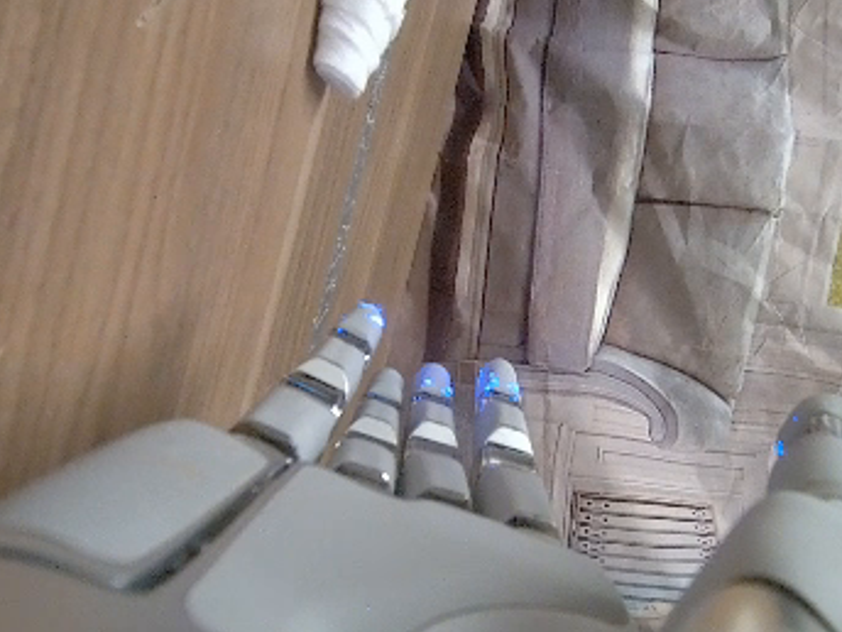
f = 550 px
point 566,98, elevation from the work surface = 12.2 centimeters.
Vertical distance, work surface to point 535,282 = 13.6 centimeters.
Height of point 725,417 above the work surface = 38.0 centimeters.
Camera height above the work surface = 11.6 centimeters.
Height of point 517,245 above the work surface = 10.8 centimeters.
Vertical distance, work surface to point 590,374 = 21.7 centimeters.
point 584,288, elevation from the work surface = 19.0 centimeters.
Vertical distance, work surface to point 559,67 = 10.7 centimeters.
